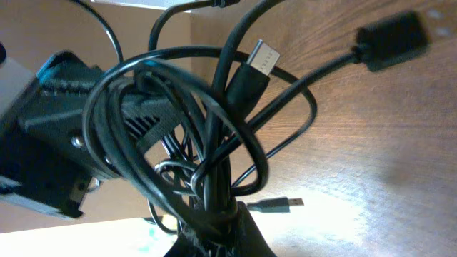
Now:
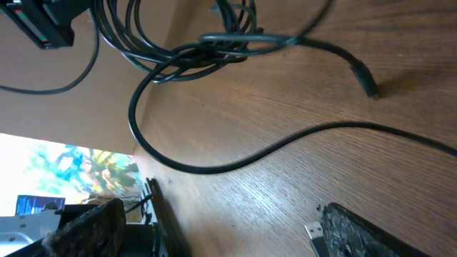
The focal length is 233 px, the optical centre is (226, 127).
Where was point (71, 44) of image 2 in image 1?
moved
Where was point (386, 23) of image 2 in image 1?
[343, 41]
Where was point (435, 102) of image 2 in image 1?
[398, 90]
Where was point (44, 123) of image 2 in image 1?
[118, 205]
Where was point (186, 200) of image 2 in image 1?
hidden
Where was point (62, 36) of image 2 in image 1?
moved
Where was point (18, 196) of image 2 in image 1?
out of view
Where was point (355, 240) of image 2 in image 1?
on the gripper
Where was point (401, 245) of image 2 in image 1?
on the gripper
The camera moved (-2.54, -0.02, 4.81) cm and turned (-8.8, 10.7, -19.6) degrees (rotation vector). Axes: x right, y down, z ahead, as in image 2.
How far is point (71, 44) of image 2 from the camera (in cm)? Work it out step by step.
Match in image 1: it moved, so can't triangulate
Depth by eye: about 20.5 cm
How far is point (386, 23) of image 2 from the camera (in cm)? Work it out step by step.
Match in image 1: (343, 41)
Lens distortion: small
With the camera's turn undone = (343, 41) rotated by (8.8, -10.7, 19.6) degrees = (325, 45)
Disparity in x = 325 - 386 = -61 px
Pixels from centre = 325 - 226 = 99 px
Depth = (focal length * move right - pixels from centre * move ahead) / disparity = (233 * (-2.54) - 99 * 4.81) / (-61) = (-591.82 - 476.19) / (-61) = -1068.01 / (-61) = 17.5 cm
